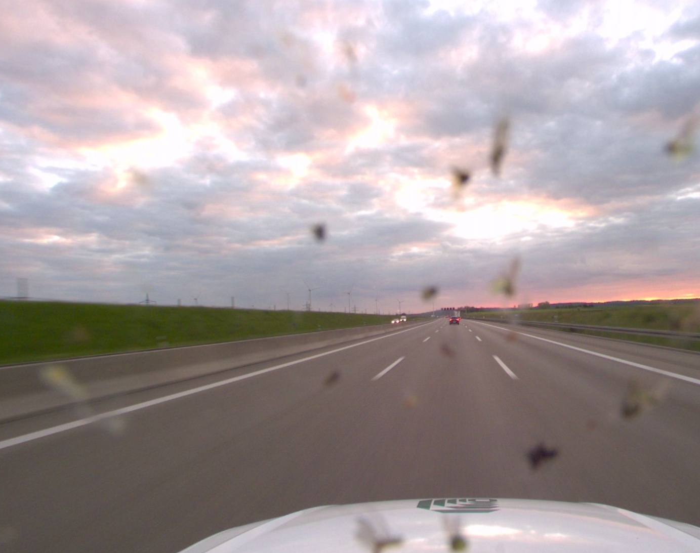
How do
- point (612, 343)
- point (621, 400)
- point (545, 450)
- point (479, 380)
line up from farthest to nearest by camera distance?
point (612, 343) → point (479, 380) → point (621, 400) → point (545, 450)

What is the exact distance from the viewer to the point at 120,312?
52834mm

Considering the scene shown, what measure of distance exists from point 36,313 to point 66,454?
41.7 metres

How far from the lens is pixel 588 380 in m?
10.0

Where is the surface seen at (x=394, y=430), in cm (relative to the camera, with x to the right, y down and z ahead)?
(63, 202, 642)

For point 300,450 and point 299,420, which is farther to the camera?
point 299,420

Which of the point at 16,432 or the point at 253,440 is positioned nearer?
the point at 253,440

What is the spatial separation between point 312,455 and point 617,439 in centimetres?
354

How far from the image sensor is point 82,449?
6477mm

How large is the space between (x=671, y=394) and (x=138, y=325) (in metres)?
50.8

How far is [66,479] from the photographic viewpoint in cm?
525

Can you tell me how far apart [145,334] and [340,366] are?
39.5 meters

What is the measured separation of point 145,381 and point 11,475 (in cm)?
637

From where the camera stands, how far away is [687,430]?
534 cm

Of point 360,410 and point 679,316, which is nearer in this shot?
point 360,410

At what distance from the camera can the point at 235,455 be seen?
18.7ft

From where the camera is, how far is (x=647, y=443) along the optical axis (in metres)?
4.94

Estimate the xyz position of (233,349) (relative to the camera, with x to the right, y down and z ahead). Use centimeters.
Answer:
(-343, 230, 1629)

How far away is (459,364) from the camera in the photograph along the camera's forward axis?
14912 millimetres

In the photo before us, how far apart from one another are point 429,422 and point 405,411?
3.14 feet

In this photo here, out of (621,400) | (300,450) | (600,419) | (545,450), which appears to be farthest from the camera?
(621,400)

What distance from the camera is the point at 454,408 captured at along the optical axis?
768 centimetres

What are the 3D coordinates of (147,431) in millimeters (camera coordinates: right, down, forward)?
(-2629, 2100, 7229)
